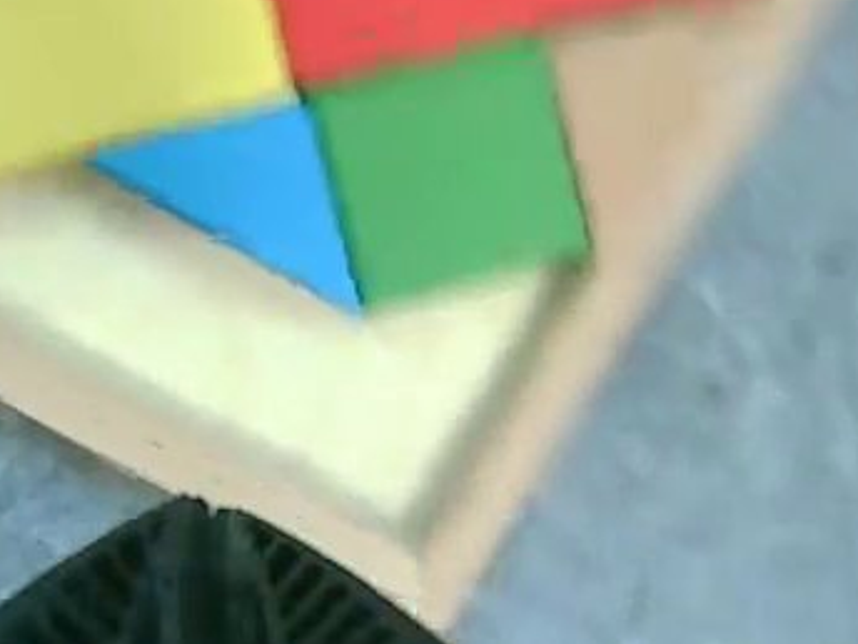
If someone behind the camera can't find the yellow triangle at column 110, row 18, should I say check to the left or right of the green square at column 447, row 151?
left
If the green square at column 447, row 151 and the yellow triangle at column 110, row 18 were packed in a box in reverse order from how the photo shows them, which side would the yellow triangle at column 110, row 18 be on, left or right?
right
